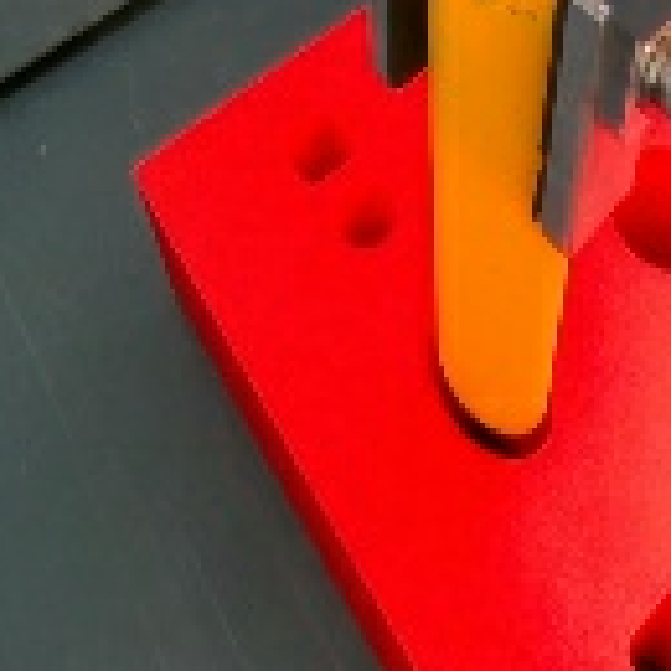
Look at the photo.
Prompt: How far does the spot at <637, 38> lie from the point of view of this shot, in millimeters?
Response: Its depth is about 100 mm.

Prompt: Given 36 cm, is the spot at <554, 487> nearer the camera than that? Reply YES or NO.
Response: YES

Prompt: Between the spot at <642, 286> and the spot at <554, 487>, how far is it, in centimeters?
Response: Best guess: 5.2 cm.

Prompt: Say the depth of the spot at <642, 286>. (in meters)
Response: Maybe 0.212 m.

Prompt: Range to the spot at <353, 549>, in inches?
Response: Looks like 7.6 in.

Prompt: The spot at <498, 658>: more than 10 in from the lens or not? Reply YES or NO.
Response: NO

